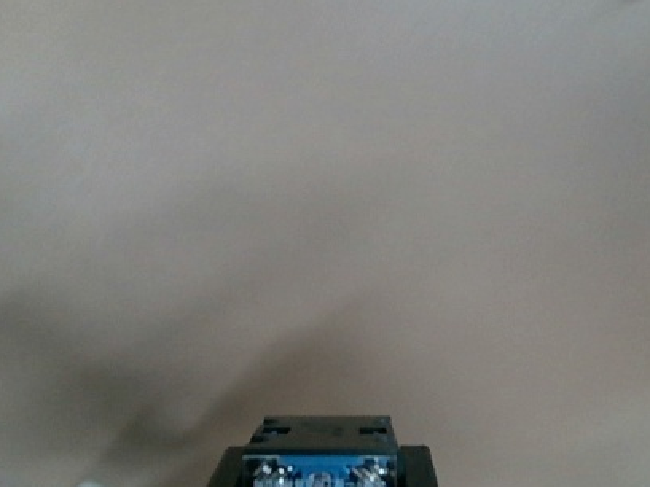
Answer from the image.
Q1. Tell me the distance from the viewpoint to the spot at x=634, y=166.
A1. 397 mm

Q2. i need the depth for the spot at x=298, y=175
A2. 413 mm

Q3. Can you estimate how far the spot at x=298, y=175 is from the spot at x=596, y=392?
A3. 272 mm

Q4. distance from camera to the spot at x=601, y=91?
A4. 385 mm

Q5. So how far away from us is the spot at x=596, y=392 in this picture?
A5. 445 mm

